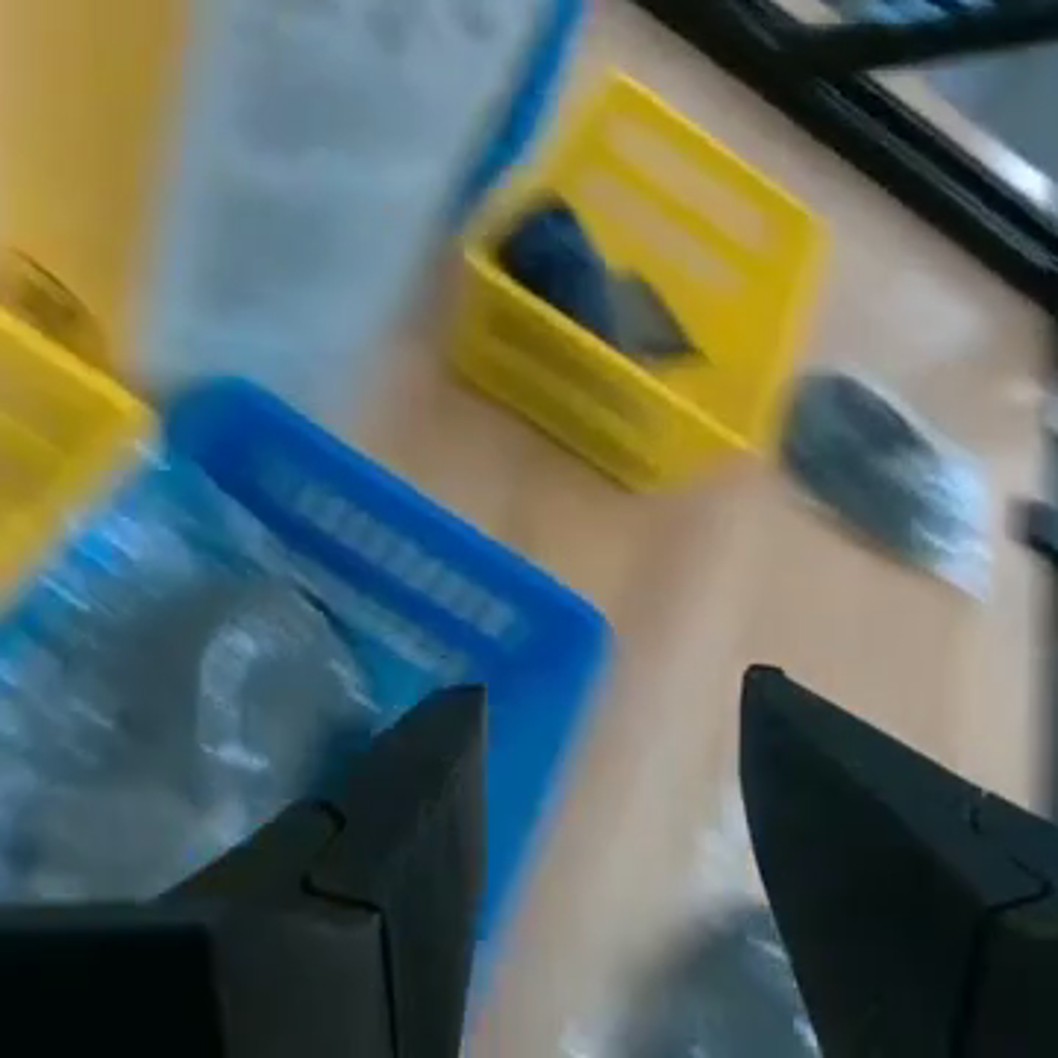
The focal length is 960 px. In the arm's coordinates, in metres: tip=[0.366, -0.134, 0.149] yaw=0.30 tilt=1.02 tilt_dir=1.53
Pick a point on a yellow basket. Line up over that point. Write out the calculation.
Yellow basket: pixel (697, 224)
Where the gripper would land: (254, 941)
Gap right in the image: about 0.131 m
Gap up in the image: about 0.287 m
Image right, in the arm's axes = (cos(yaw), sin(yaw)) = (cos(0.30), sin(0.30)) = (0.955, 0.296)
Image up, in the arm's axes = (-sin(yaw), cos(yaw)) = (-0.296, 0.955)
Move = gap right * image right + gap up * image up = 0.131 * (0.955, 0.296) + 0.287 * (-0.296, 0.955) = (0.040, 0.313) m
Goal = tip + move = (0.366, -0.134) + (0.040, 0.313) = (0.406, 0.179) m
Distance to move = sqrt(0.040^2 + 0.313^2) = 0.316 m
Already lined up (within 0.02 m)? 0.316 >= 0.02, so no
